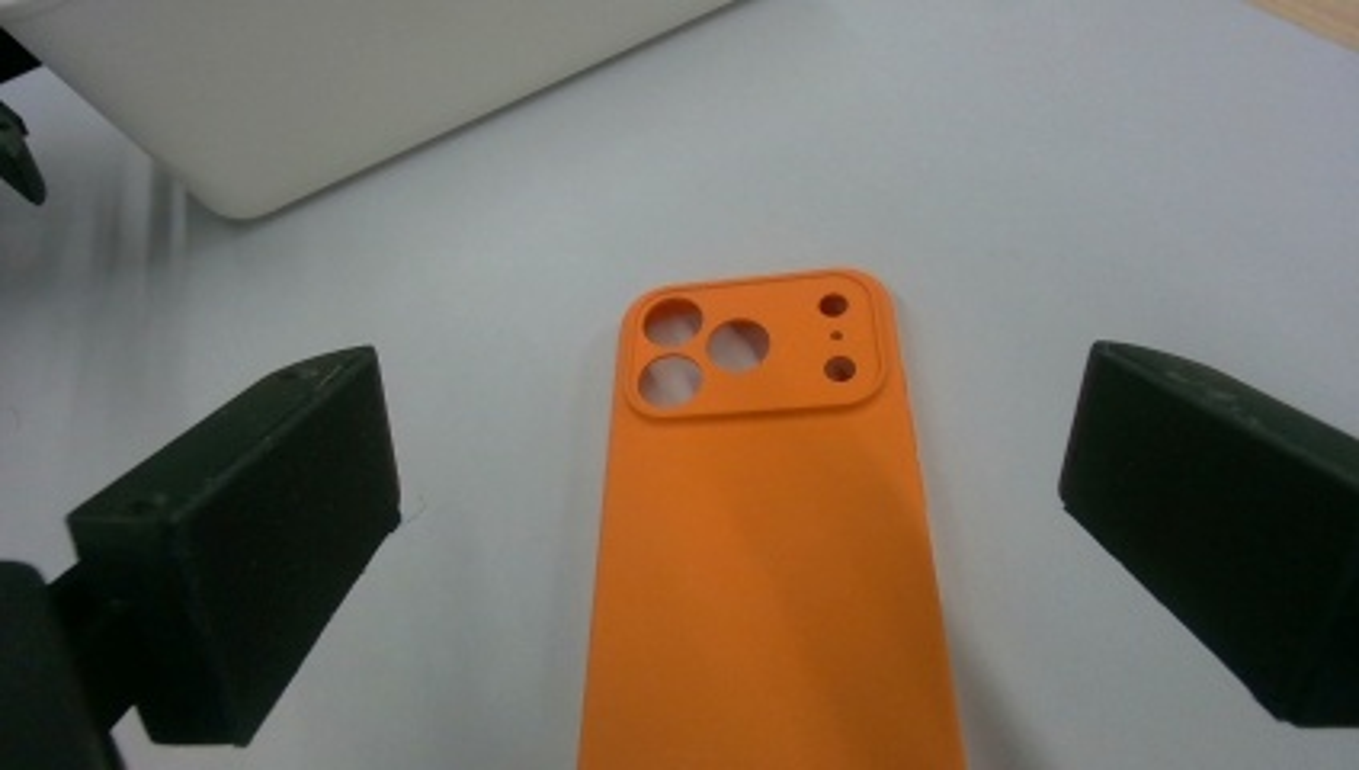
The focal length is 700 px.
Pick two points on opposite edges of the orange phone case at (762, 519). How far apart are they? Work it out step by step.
Actual size ~ 7.2 cm
Edges: (604, 519), (924, 519)
Size in pixels = 924 - 604 = 320 px
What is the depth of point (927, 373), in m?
0.18
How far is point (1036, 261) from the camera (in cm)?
19.5
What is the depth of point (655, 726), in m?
0.14
